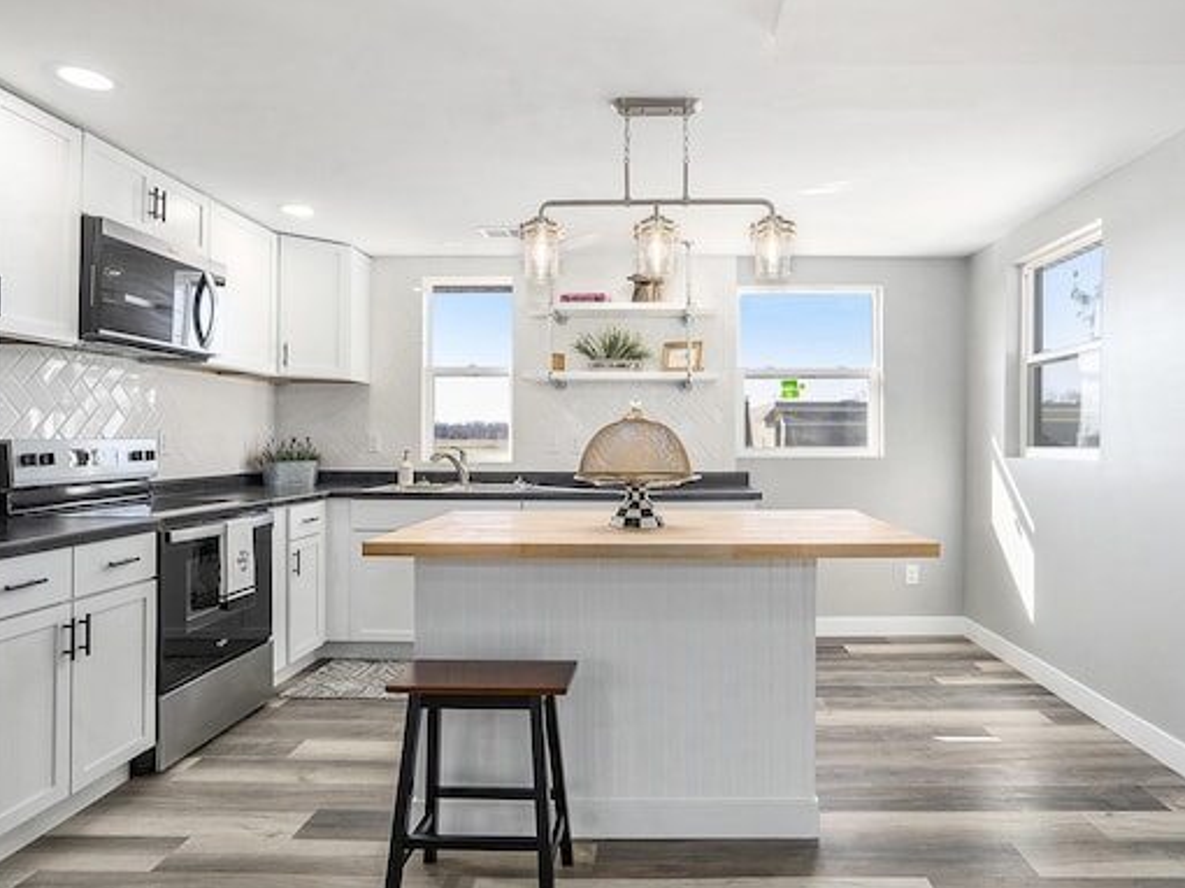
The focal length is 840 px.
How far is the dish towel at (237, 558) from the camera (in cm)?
354.7
